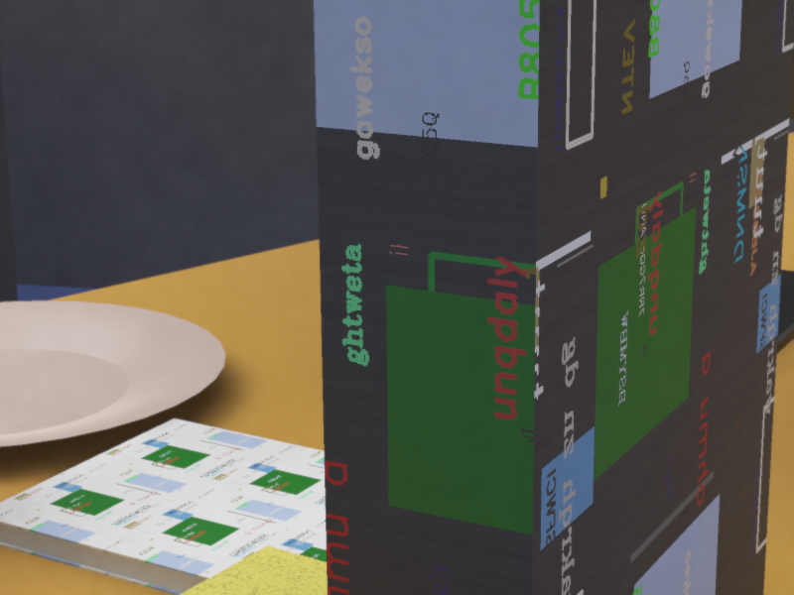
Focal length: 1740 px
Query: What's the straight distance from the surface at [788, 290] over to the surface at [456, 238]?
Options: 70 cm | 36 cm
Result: 70 cm
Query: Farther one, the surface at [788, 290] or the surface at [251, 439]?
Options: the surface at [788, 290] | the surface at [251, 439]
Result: the surface at [788, 290]
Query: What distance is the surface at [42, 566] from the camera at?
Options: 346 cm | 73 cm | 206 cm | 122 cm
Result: 73 cm
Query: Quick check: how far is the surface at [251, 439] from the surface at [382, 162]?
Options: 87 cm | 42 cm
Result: 42 cm
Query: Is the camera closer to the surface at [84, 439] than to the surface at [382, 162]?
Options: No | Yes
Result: No
